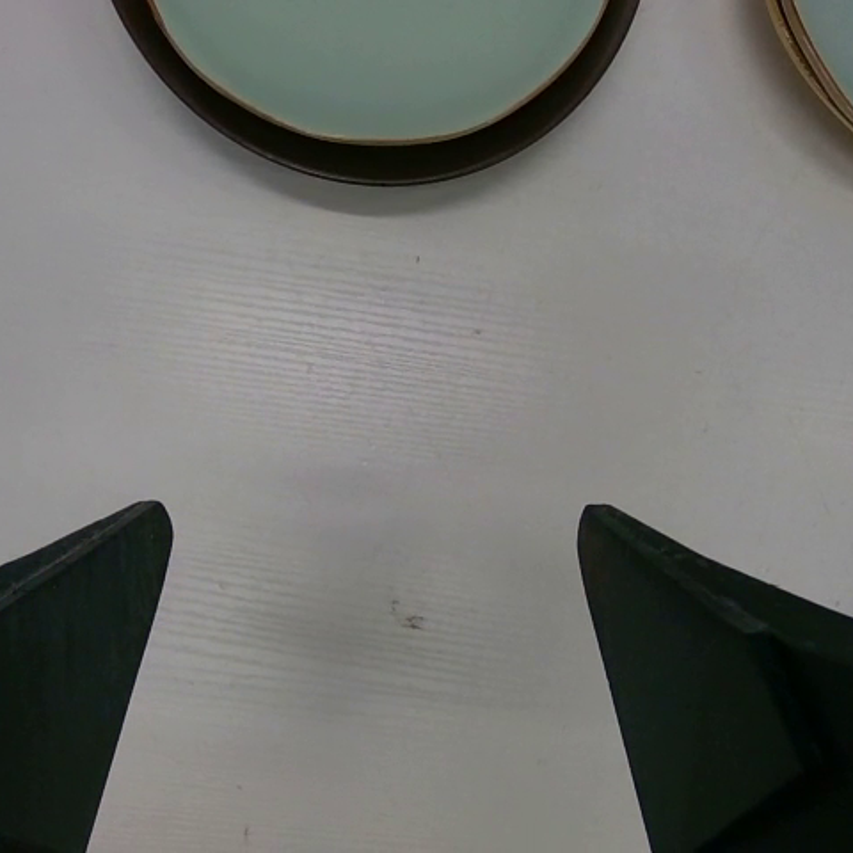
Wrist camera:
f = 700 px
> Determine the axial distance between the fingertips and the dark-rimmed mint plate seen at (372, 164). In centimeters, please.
17.6
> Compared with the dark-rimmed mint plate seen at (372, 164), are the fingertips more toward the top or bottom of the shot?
bottom
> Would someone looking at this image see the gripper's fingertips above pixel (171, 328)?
no
